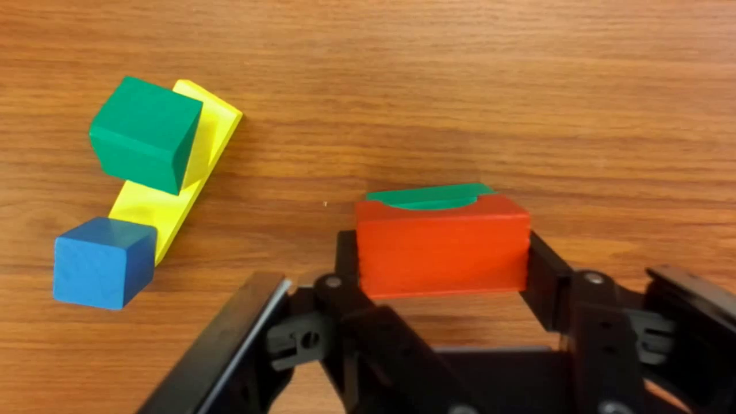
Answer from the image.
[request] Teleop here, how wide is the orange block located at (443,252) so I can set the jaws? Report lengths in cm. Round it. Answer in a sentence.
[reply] I'd say 3 cm.
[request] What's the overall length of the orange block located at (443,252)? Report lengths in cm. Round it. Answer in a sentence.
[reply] I'd guess 6 cm.
